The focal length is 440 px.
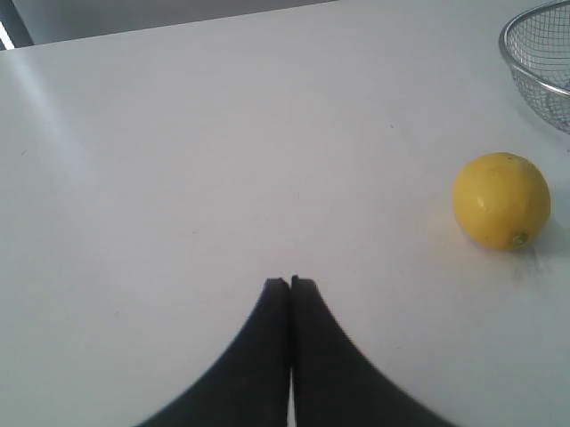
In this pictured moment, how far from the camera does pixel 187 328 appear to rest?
25.8 cm

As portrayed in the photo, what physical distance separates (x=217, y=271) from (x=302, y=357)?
8.48 inches

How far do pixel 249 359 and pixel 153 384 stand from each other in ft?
0.601

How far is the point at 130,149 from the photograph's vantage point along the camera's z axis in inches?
16.18

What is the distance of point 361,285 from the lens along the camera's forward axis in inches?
10.66

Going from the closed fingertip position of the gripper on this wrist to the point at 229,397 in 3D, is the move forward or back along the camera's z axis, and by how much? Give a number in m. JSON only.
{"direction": "back", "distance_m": 0.054}

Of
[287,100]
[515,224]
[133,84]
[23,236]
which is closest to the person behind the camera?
[515,224]

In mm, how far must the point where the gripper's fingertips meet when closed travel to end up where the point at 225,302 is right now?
159

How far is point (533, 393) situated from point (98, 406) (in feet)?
0.710

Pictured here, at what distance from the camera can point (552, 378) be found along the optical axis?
8.58 inches

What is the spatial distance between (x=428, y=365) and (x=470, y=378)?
0.020 meters

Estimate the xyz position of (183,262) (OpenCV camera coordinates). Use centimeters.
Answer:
(-6.9, 4.7, 29.7)

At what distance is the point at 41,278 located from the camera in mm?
298

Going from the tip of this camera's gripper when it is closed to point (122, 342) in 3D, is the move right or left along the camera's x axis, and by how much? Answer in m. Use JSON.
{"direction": "left", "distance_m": 0.095}

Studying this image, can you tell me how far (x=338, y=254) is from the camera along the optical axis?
29.1cm

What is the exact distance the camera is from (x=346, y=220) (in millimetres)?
315

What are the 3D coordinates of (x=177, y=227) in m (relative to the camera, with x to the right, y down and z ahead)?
(-0.079, 0.025, 0.324)

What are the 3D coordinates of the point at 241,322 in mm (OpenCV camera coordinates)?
(-25, 76, 258)

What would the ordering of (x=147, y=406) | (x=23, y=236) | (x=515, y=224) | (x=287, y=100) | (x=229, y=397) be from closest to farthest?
(x=229, y=397) → (x=147, y=406) → (x=515, y=224) → (x=23, y=236) → (x=287, y=100)

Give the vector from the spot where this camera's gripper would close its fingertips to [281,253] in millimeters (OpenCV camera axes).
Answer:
(-4, 8, 177)

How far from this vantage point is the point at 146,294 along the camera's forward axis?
0.919 feet

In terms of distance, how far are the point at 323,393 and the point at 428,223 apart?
0.840ft

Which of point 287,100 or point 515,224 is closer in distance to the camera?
point 515,224

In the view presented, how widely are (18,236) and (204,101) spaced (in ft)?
0.715

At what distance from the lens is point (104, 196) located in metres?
0.360

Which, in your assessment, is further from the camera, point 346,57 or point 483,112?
point 346,57
